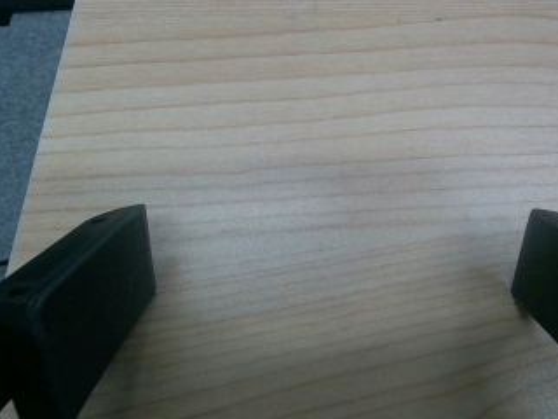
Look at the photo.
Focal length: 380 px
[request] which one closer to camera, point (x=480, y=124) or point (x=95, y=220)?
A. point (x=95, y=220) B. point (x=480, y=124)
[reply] A
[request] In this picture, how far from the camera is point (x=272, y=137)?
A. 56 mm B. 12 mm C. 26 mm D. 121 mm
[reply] D
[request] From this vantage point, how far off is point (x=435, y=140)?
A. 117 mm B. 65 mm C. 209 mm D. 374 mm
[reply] A
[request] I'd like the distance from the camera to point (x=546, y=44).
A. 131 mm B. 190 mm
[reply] A
